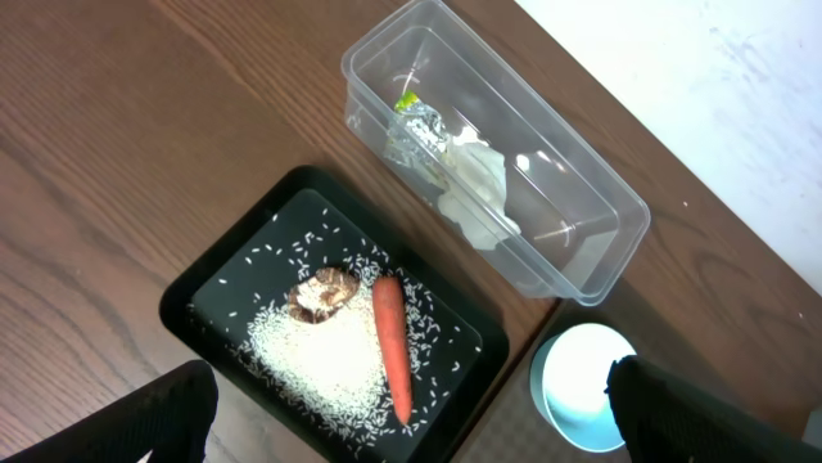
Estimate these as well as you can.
Q: Robot, how far forward along the gripper's axis is the black tray at (310, 201) from your fingertips? No need to be exact.
A: ~0.32 meters
Q: fingertips to the orange carrot at (389, 308) under 0.2 meters?
A: no
Q: How big is the sideways gap from the hand to the black tray at (310, 201), and which way? No need to be exact.
A: left: 0.10 meters
